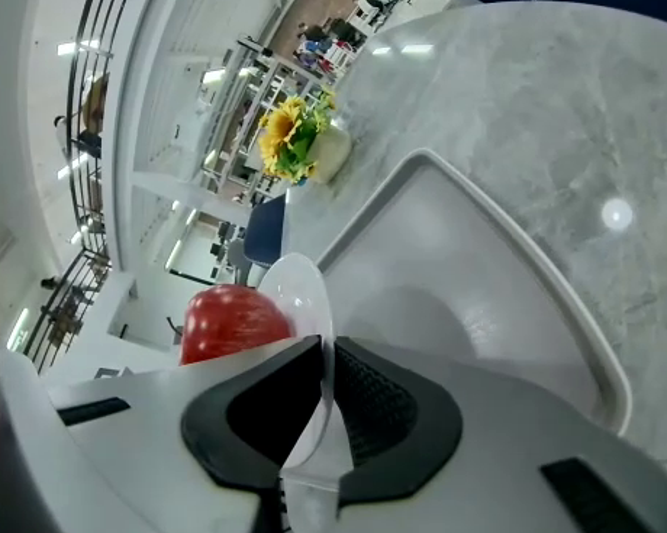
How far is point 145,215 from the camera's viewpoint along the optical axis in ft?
10.170

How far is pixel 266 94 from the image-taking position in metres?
1.966

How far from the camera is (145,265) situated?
406.2 centimetres

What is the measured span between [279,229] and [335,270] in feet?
1.661

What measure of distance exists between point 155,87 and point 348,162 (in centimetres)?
304.1

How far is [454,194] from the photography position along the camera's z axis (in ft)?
0.538

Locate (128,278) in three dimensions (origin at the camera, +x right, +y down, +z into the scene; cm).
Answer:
(-387.2, 37.8, 327.6)

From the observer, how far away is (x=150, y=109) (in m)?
1.736

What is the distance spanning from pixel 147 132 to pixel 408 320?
3470 mm

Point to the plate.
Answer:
(293, 287)

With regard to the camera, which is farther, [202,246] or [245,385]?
[202,246]

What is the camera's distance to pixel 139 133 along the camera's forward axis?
70.64 inches

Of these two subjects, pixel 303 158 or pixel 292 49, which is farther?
pixel 292 49

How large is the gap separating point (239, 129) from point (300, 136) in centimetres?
247.1

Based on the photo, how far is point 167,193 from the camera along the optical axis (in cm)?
236.5

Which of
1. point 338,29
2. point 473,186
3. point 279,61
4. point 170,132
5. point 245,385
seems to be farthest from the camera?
point 338,29

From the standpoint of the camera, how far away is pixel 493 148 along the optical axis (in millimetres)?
149

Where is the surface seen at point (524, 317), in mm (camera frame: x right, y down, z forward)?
(111, 34, 106)

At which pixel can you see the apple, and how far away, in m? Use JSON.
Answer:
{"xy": [231, 322], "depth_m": 0.129}
